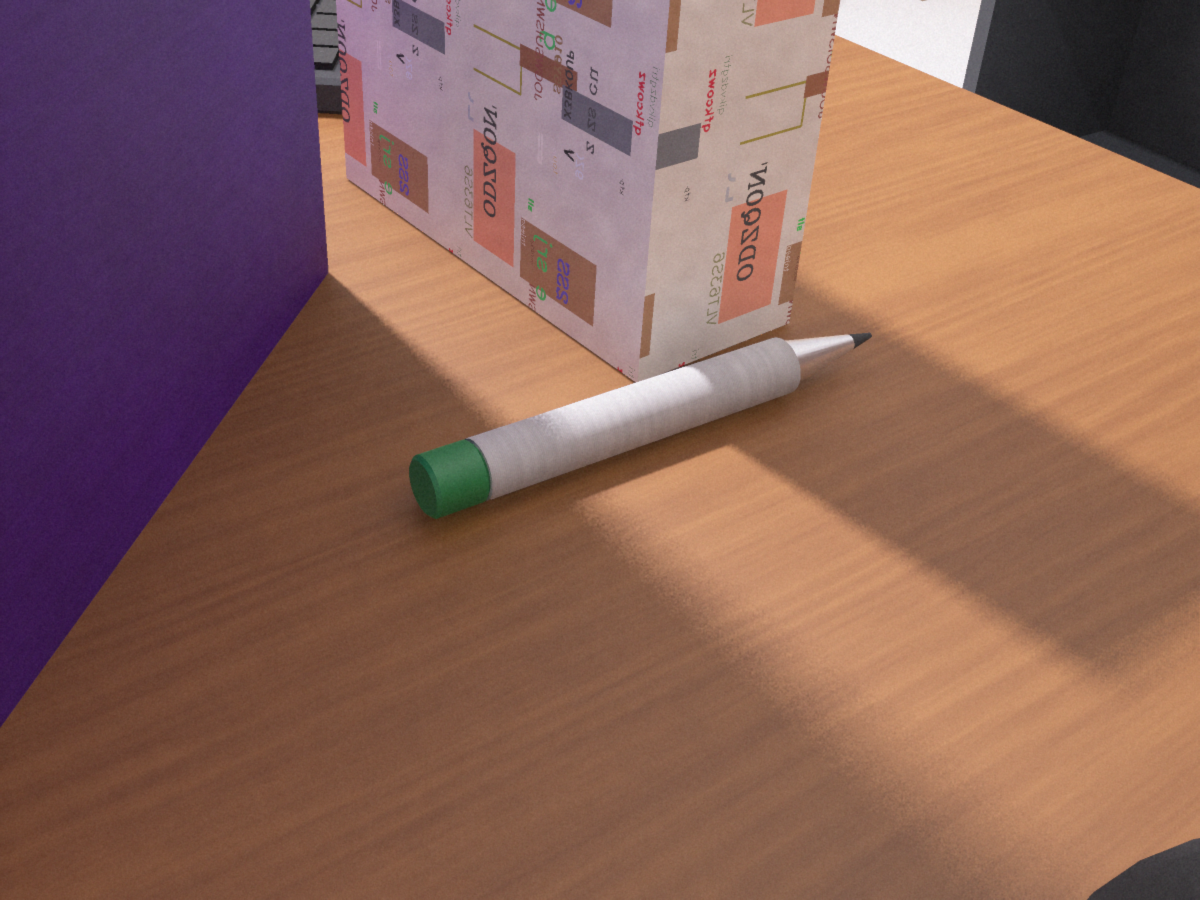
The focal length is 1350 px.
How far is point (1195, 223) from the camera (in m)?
0.472
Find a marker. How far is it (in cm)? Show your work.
Location: (615, 422)
Edge pixels: (632, 384), (651, 441)
Span in pixels = √((651 − 632)² + (441 − 384)²) = 60 px
Real span ≈ 1.5 cm
Distance from the camera = focal length × real span ÷ span in pixels = 1350 × 1.5 ÷ 60 = 33.8 cm
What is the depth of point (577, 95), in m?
0.345
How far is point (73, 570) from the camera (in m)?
0.277
